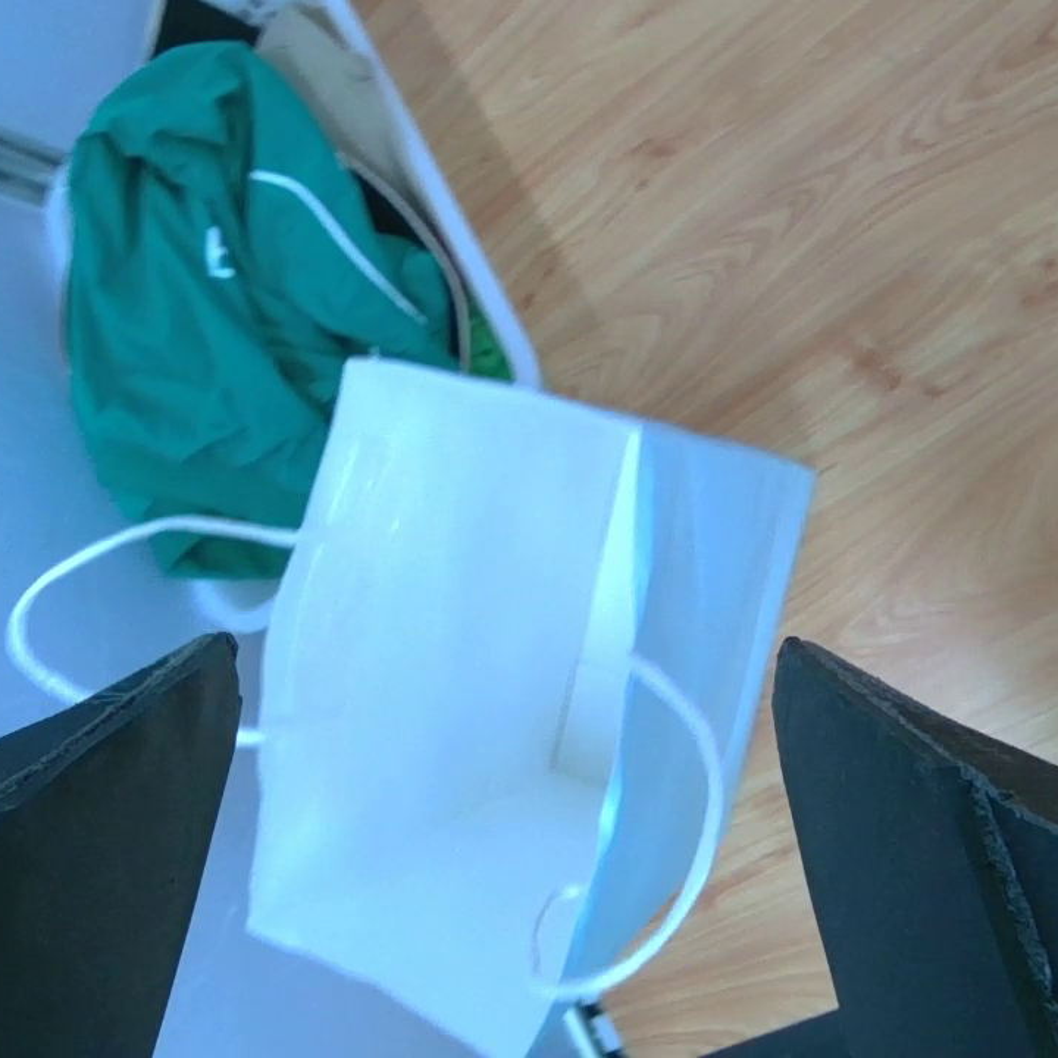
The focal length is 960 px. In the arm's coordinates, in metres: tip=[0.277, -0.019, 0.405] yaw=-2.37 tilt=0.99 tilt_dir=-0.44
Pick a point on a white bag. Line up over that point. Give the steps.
White bag: pixel (538, 575)
Going straight down, the gripper lands at: (872, 592)
Error right in the picture ≈ -0.120 m
Error up in the picture ≈ 0.010 m
Picture right, in the arm's axes = (cos(yaw), sin(yaw)) = (cos(-2.37), sin(-2.37)) = (-0.717, -0.697)
Picture up, in the arm's axes = (-sin(yaw), cos(yaw)) = (0.697, -0.717)
Move = error right × picture right + error up × picture up = -0.120 × (-0.717, -0.697) + 0.010 × (0.697, -0.717) = (0.093, 0.076) m
New position = tip + move = (0.277, -0.019) + (0.093, 0.076) = (0.370, 0.057) m
Distance to move = √(0.093² + 0.076²) = 0.120 m
Already lined up (within 0.02 m)? 0.120 ≥ 0.02, so no
